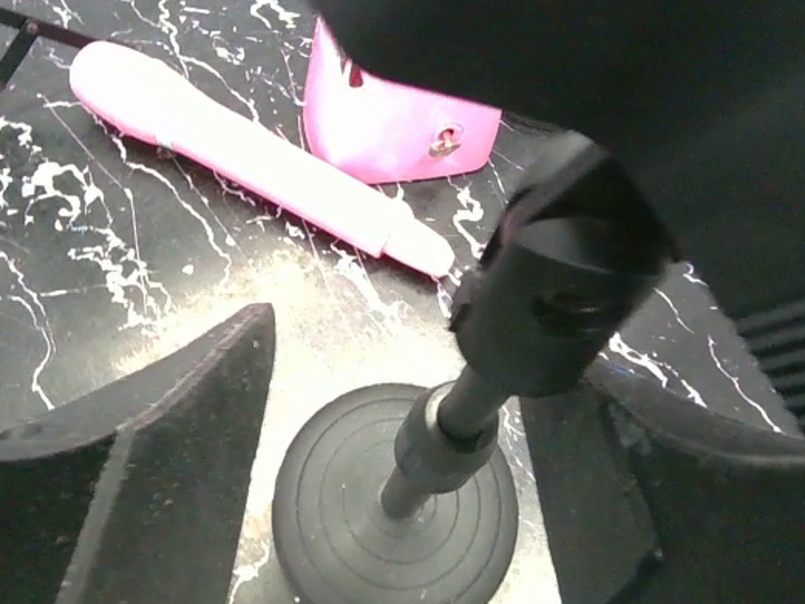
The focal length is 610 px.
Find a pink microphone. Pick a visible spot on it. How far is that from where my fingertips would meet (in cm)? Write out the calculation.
Where the fingertips would meet: at (392, 323), depth: about 14.9 cm
Pink microphone: at (124, 85), depth: about 32.6 cm
Forward = object depth - fingertip depth = 32.6 - 14.9 = 17.7 cm
Right of the fingertips: about -14.7 cm
Down from the fingertips: about -10.7 cm
Total distance = sqrt(forward^2 + right^2 + down^2) = sqrt(17.7^2 + (-14.7)^2 + (-10.7)^2) = 25.4 cm
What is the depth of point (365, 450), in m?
0.286
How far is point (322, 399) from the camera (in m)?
0.296
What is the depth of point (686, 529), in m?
0.063
